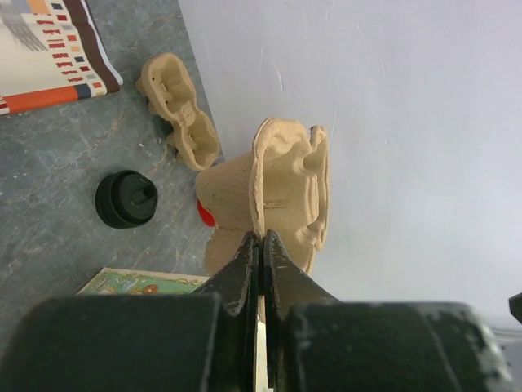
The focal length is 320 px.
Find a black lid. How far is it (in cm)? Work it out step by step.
Position in the image: (126, 193)
Edge pixels: (95, 199), (157, 199)
Apparent span = 157 - 95 = 62 px
Physical span: about 9.0 cm
Distance = focal length * physical span / apparent span = 320 * 9.0 / 62 = 46.5 cm
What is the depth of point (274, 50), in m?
0.67
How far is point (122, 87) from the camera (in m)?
0.53
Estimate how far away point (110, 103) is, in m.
0.51
